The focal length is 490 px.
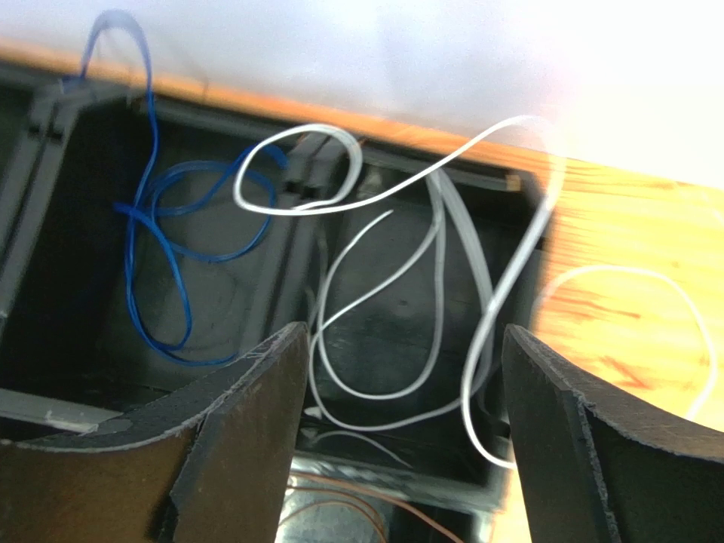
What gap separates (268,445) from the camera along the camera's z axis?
0.103 meters

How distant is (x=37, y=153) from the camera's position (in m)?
0.243

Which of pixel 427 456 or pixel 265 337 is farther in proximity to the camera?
pixel 427 456

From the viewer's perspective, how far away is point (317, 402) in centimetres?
29.2

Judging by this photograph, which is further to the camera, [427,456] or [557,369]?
[427,456]

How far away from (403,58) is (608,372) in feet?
0.734

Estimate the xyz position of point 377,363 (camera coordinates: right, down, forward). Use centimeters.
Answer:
(1.0, 5.6, 29.9)

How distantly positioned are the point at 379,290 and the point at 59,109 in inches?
7.41

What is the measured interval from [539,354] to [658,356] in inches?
9.40

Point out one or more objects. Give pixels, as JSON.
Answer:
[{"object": "white cable", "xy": [507, 283]}, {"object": "blue cable", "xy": [155, 147]}]

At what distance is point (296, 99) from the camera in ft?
1.046

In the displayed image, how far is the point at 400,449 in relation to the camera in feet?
0.847

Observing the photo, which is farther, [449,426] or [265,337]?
[449,426]

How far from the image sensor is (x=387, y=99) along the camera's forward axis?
29.1 cm

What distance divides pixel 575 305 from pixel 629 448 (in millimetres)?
263

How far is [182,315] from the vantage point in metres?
0.309

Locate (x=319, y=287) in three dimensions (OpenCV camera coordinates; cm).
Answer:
(-2.2, 0.9, 26.6)

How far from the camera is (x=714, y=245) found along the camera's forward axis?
0.302 metres
